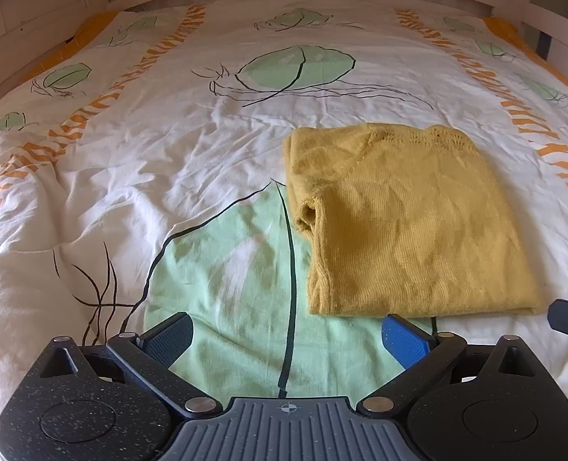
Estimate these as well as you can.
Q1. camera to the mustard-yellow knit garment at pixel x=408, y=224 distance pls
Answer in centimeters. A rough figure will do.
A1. The mustard-yellow knit garment at pixel x=408, y=224 sits about 22 centimeters away.

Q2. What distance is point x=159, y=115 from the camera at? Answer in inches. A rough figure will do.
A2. It's 17 inches away.

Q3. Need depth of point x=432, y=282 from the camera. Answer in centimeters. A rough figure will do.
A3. It's about 18 centimeters away.

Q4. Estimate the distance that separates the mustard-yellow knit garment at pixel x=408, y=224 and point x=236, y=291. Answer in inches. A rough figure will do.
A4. About 6 inches.

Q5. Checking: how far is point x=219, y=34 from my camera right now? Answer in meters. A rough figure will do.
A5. Estimated at 0.79 meters.

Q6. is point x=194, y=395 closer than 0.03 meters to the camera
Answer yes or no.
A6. No.

